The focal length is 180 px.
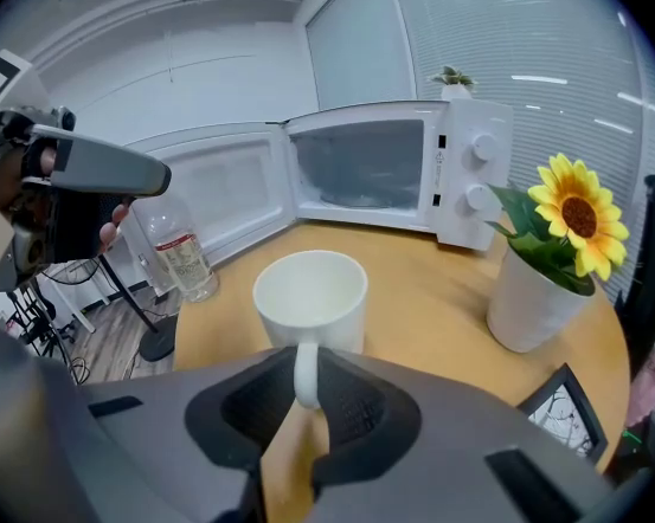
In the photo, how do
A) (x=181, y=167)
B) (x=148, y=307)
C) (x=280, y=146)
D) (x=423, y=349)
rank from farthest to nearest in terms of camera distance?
(x=148, y=307)
(x=280, y=146)
(x=181, y=167)
(x=423, y=349)

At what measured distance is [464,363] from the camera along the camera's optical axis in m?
0.14

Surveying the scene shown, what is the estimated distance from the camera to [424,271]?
26.9 cm

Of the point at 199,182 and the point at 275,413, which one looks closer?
the point at 275,413

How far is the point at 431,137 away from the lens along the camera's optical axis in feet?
0.81

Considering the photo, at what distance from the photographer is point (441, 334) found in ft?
0.59

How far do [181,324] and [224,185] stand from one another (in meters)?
0.25

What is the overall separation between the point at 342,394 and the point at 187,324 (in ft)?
0.80

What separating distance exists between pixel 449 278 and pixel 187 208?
439 mm

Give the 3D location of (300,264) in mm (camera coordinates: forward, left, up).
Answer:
(140, 22, -2)

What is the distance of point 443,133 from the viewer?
0.765ft

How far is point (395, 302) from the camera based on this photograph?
0.23 meters

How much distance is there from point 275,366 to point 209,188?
317 mm

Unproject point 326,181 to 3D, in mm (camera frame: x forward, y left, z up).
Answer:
(569, 1, 269)

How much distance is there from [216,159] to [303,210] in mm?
237

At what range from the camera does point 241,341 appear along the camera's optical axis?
188 millimetres

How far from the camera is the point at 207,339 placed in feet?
0.62

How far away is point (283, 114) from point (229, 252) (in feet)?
6.13

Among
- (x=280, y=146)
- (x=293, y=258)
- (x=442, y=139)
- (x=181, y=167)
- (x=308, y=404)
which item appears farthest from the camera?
(x=280, y=146)

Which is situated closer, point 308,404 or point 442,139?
point 308,404

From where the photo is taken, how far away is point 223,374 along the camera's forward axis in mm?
66

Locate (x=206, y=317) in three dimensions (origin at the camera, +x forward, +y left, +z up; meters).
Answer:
(0.218, 0.173, -0.082)
